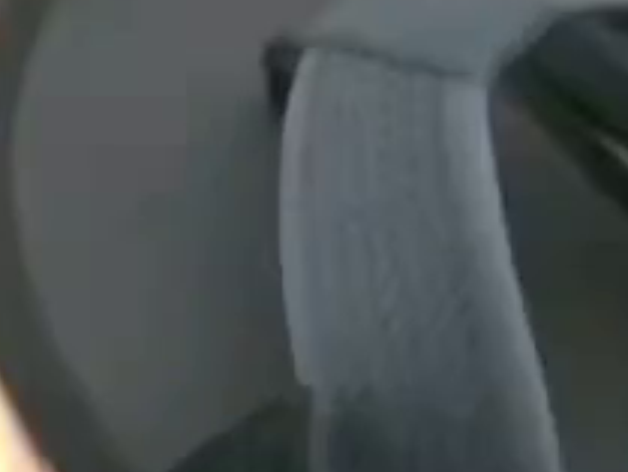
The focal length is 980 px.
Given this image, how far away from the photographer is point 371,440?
0.104m

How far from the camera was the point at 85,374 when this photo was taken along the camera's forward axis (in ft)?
0.466

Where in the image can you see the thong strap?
[410, 284]

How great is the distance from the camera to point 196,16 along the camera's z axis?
0.178m

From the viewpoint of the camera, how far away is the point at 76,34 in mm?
172

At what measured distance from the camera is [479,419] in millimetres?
98

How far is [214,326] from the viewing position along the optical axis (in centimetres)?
14.9

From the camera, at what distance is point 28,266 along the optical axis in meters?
0.149
